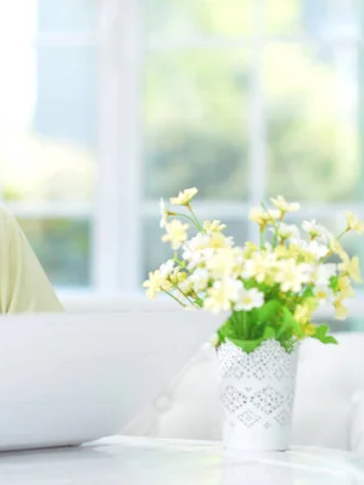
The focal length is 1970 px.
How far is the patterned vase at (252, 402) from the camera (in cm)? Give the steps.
Edges: (267, 340), (267, 450)
Actual size ~ 10.8 cm
Size in pixels = 450 - 340 = 110 px
Depth = focal length * actual size / size in pixels = 1970 * 10.8 / 110 = 193.4 cm
